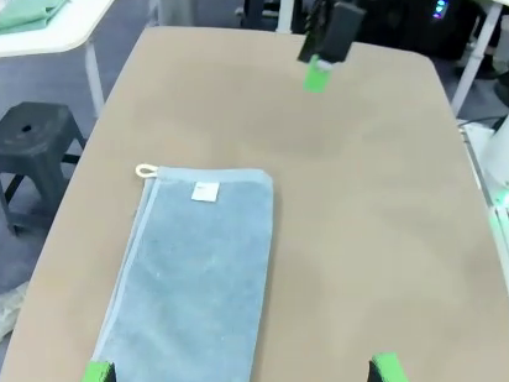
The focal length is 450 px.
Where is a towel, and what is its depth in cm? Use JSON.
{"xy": [187, 301], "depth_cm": 49.4}
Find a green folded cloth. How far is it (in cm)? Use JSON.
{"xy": [27, 11], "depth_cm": 83.5}
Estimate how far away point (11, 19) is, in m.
0.833
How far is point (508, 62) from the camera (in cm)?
240.0
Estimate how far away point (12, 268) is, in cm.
152.4
